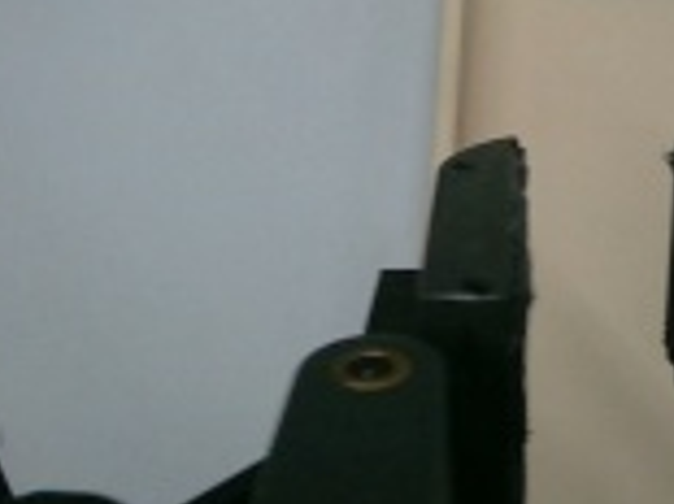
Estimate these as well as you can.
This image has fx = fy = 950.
Camera distance of the spot at (563,128), in millimeters?
161 mm.
Which sits further from the lens, the spot at (80,106) or the beige phone case at pixel (602,189)?
The spot at (80,106).
How far away does the spot at (132,132) sit from the point where this was shot, in millimeters?
190 mm.
Which one is closer up, the spot at (558,501) or the spot at (89,136)?
The spot at (558,501).
Depth to the spot at (232,241), please. Measure in millimeters.
172 mm.
If I'm looking through this camera, how far away is the spot at (223,297), in millimeters?
167 mm.
